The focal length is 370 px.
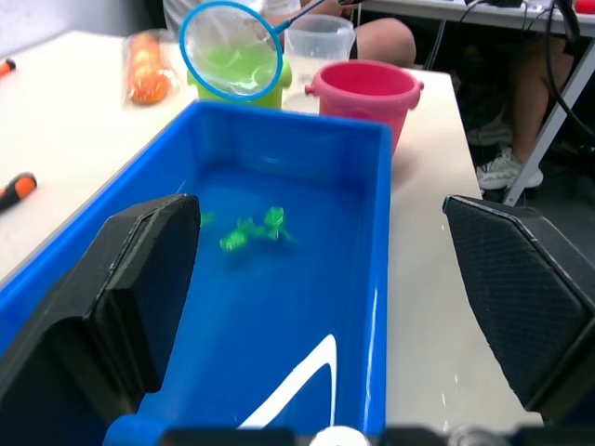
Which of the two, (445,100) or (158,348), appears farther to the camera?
(445,100)

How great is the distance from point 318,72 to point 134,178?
0.715 feet

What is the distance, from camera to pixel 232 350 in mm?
221

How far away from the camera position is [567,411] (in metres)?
0.060

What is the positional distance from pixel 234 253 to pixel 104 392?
0.724 ft

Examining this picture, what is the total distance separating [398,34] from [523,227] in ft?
3.051

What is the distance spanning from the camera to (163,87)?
0.516 metres

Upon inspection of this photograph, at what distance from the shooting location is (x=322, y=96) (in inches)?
14.06

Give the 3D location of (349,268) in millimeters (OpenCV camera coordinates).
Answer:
(39, 36, 274)

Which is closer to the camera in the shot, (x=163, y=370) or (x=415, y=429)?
(x=415, y=429)

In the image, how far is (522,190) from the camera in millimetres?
1532

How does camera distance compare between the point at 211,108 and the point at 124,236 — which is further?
the point at 211,108

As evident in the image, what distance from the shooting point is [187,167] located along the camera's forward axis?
0.332m

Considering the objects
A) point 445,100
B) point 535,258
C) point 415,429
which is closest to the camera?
point 415,429

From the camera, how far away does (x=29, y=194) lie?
13.88 inches

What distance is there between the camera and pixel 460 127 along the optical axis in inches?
19.64

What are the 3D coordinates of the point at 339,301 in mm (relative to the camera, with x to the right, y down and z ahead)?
(30, 55, 251)

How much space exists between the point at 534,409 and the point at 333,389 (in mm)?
155

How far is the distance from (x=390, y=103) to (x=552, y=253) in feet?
1.003

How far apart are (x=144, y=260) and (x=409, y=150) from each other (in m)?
0.430

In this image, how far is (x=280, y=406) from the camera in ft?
0.651

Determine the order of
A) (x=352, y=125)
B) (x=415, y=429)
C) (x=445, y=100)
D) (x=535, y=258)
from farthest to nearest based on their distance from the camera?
(x=445, y=100) → (x=352, y=125) → (x=535, y=258) → (x=415, y=429)

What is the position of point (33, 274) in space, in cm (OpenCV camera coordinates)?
(-13.6, 2.8, 18.7)
